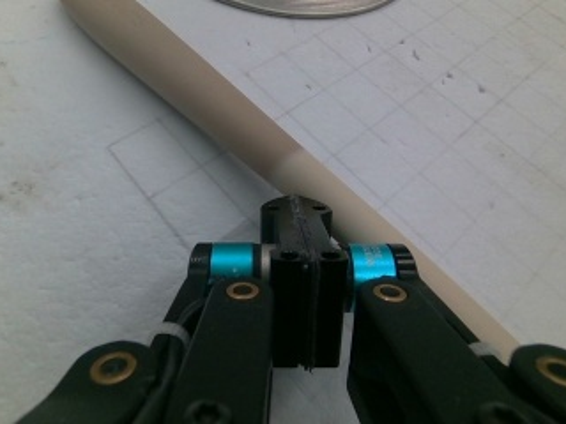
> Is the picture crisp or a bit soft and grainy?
A bit soft and grainy
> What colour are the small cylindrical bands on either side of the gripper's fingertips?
The bands are bright turquoise blue.
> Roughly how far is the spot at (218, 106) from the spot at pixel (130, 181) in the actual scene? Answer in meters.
~0.035 m.
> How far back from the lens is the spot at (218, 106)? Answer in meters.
~0.114 m.
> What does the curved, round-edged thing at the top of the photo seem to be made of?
Shiny metal
